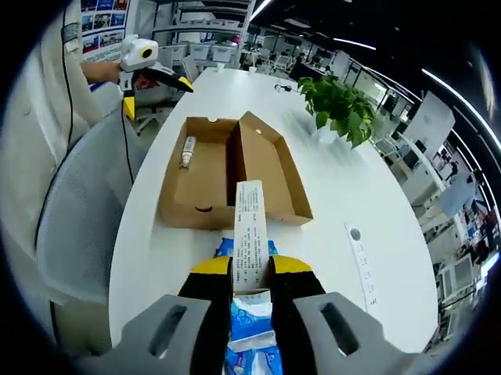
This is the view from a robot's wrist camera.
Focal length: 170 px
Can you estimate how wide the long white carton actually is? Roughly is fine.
For the long white carton, the width is 3 cm.
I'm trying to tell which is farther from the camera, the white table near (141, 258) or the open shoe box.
Of the white table and the open shoe box, the one farther from the camera is the open shoe box.
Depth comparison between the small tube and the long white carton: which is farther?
Between the long white carton and the small tube, the one that lies farther from the camera is the small tube.
